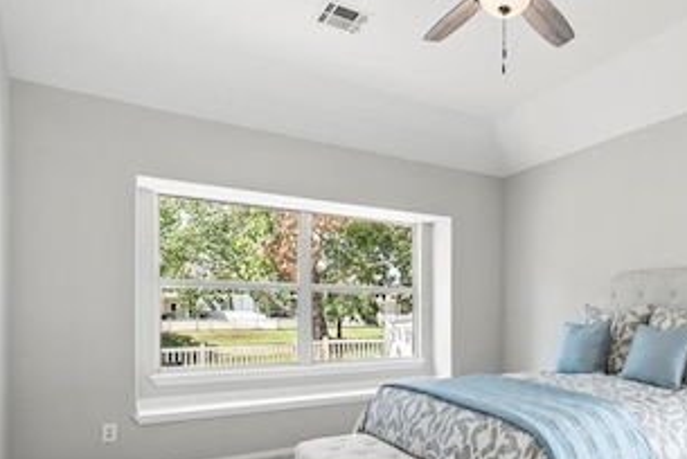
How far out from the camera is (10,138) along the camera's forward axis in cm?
391

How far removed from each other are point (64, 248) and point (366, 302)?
89.3 inches

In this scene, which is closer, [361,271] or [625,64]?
[625,64]

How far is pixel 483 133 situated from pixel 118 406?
3591 millimetres

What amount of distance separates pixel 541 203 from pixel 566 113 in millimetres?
888

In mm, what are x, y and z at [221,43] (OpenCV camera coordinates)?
(-666, -1128, 3927)

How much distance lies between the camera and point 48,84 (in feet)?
13.2

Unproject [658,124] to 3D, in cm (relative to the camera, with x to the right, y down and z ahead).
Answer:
(229, -78, 354)

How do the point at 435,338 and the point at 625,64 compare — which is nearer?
the point at 625,64

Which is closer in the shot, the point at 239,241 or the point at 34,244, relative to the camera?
the point at 34,244

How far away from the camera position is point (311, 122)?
4.49 metres

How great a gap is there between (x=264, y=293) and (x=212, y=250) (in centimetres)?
51

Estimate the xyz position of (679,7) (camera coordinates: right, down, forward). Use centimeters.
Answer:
(192, -127, 284)

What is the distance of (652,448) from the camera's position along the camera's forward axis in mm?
1896

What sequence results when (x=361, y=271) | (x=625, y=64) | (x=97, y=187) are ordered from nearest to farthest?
1. (x=625, y=64)
2. (x=97, y=187)
3. (x=361, y=271)

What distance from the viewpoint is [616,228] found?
3.83 m

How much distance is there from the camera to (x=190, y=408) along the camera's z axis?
13.4ft

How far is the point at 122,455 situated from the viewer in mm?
3828

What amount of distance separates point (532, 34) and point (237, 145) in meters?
2.26

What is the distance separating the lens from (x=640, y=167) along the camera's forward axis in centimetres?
366

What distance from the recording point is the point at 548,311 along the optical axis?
445 cm

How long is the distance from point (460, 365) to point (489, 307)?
2.17 feet

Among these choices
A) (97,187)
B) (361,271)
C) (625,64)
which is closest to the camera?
(625,64)
